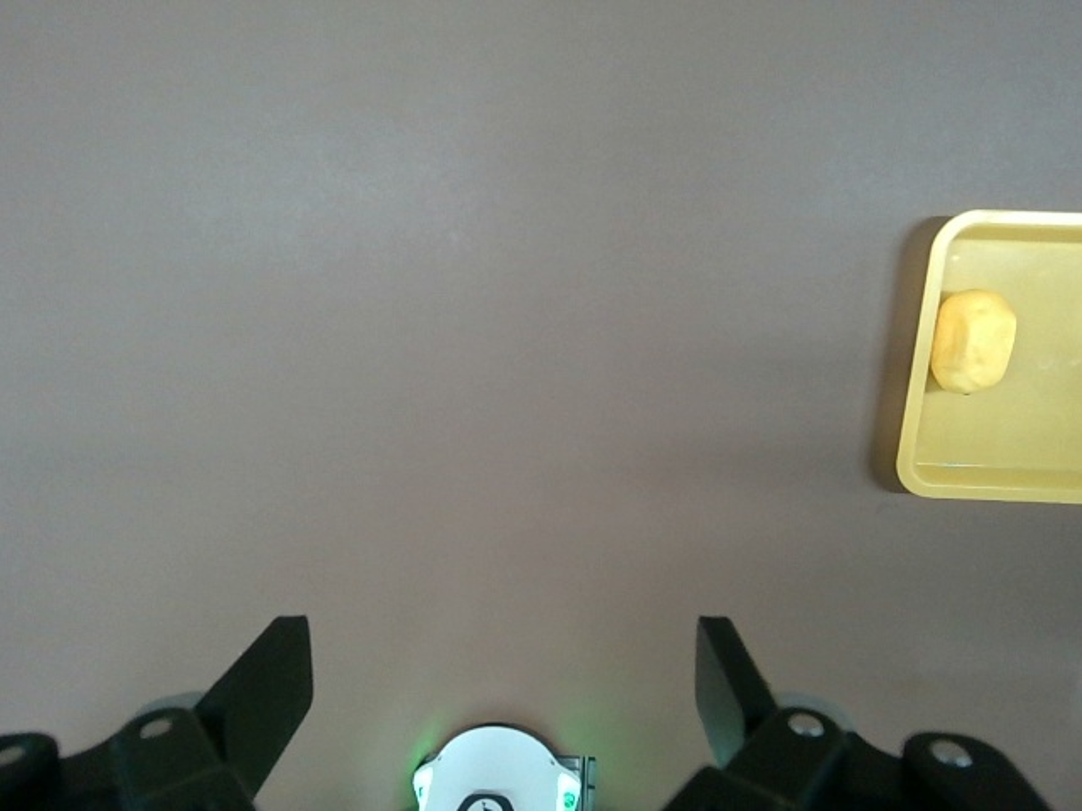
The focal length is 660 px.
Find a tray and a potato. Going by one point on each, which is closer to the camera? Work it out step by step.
Tray: pixel (998, 465), depth ≈ 62.0 cm
Potato: pixel (972, 342), depth ≈ 56.0 cm
Depths: 56.0 < 62.0
Closer: potato
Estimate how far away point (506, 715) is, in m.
0.707
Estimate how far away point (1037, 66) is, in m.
0.550
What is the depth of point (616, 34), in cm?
56.1
